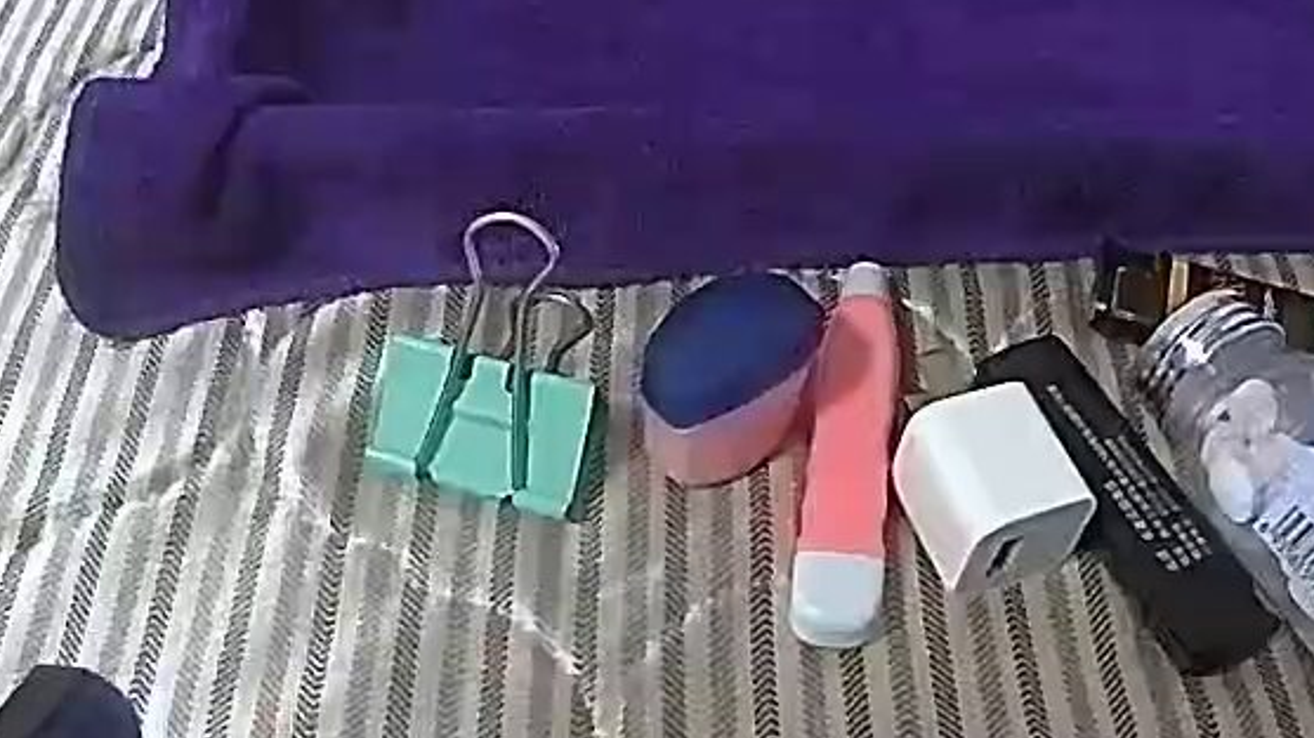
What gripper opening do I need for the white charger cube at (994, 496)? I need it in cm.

3.1 centimetres

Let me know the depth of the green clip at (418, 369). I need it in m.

0.271 metres

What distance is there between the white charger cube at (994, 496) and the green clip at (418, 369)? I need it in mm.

110 millimetres

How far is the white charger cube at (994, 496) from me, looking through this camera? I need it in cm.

25.0 centimetres

